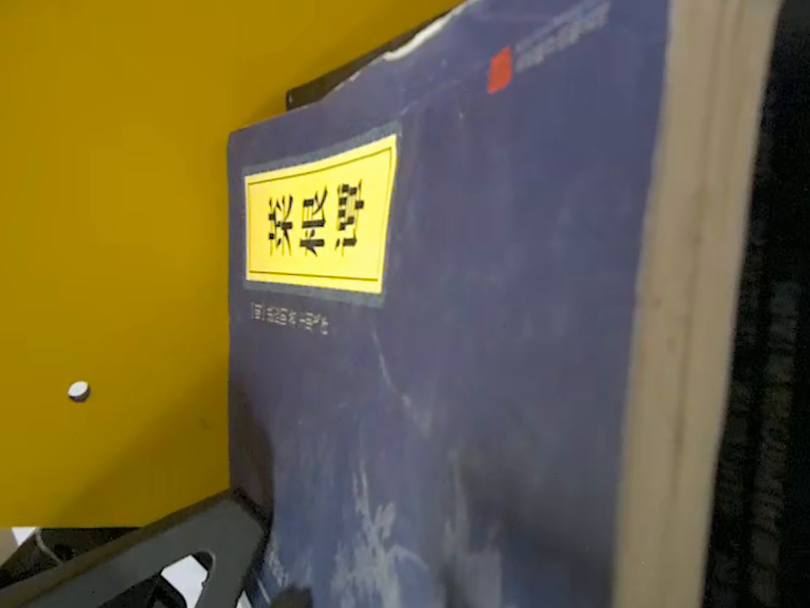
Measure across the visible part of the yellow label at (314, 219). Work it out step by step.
Actual size ≈ 2.8 cm
Edges: (308, 287), (321, 158)
Size in pixels = sqrt((321 - 308)^2 + (287 - 158)^2) = 130 px
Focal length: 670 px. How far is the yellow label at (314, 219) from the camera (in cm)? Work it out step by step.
Depth = focal length * actual size / size in pixels = 670 * 2.8 / 130 = 14.4 cm
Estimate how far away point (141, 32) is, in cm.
20.8
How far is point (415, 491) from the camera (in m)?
0.103
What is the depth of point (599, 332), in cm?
6.7
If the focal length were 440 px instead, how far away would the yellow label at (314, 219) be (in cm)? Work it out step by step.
Depth = focal length * actual size / size in pixels = 440 * 2.8 / 130 = 9.5 cm
